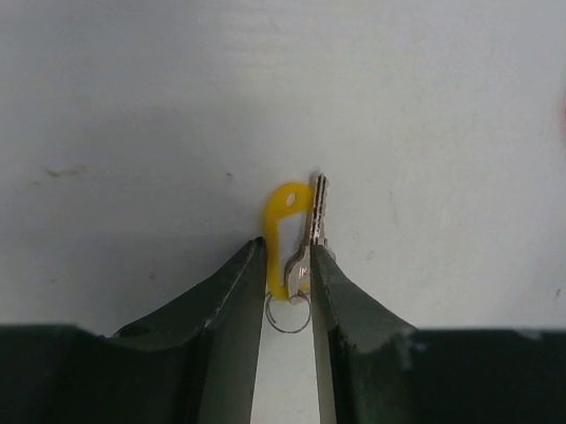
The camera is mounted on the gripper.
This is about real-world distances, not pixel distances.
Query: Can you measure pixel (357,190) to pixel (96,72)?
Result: 10.5 centimeters.
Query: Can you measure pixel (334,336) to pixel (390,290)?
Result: 14.8 centimeters.
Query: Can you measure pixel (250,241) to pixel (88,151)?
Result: 5.9 centimeters.
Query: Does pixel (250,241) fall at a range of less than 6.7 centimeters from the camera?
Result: No.
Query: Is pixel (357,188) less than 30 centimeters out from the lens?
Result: Yes.
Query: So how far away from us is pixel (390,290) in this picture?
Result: 20.8 centimeters.
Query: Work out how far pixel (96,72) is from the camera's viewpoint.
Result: 10.5 centimeters.
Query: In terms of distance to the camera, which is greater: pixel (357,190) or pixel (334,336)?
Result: Pixel (357,190).
